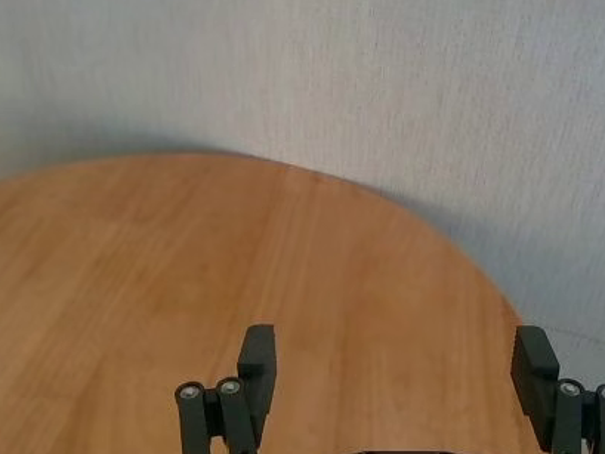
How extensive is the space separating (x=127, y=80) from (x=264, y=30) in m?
0.180

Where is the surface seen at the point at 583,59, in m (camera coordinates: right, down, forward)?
(0.199, -0.118, 0.389)

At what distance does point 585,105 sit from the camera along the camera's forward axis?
1.340 ft

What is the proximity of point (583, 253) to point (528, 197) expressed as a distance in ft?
0.235

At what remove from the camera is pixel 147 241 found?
19.41 inches

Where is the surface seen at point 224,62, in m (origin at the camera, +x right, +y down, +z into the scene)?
(-0.071, -0.150, 0.532)

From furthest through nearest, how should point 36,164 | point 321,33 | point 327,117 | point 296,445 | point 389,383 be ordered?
point 36,164, point 327,117, point 321,33, point 389,383, point 296,445

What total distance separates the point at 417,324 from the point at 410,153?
16.0 cm

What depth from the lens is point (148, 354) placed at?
40.7cm

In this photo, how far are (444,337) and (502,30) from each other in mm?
224

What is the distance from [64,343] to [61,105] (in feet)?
1.141

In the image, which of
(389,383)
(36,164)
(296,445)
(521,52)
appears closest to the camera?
(296,445)

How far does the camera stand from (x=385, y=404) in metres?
0.369

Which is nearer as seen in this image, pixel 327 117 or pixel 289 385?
pixel 289 385

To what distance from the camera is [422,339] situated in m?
0.406

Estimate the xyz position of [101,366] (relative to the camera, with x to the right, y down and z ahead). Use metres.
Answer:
(-0.131, 0.091, 0.402)

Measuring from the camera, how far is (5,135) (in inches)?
29.48

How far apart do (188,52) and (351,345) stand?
312 mm

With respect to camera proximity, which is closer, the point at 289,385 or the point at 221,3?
the point at 289,385

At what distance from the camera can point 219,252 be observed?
0.481 meters

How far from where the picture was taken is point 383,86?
47.4 centimetres

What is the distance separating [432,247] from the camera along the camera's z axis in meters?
0.476
